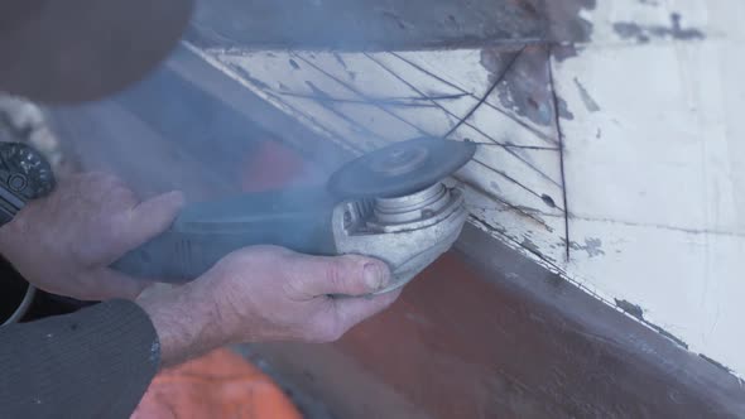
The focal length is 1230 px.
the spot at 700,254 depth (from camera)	89.9 centimetres.
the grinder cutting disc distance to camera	97.0 centimetres.
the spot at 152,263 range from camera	119.8 centimetres.
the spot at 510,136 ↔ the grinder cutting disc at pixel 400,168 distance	8.9 centimetres.
